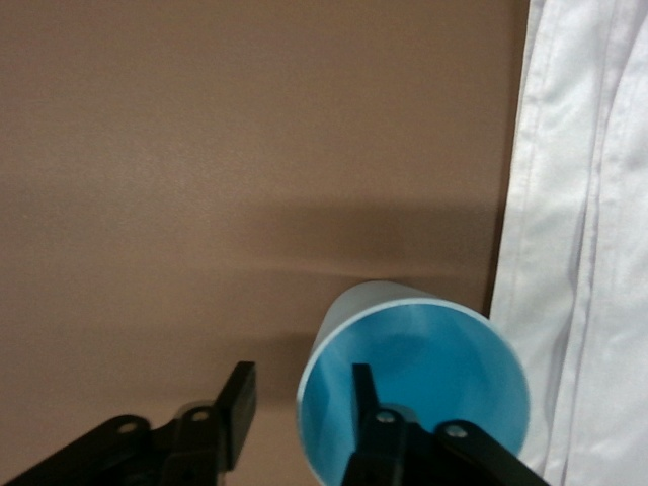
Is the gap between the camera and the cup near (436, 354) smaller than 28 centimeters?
yes
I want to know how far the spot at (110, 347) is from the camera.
20.2 centimeters
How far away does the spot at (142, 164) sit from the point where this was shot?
19.4 centimeters
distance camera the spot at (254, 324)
20.3 centimeters
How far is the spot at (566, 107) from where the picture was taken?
19.5 centimeters
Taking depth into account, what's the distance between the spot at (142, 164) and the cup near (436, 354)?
17.3 centimeters
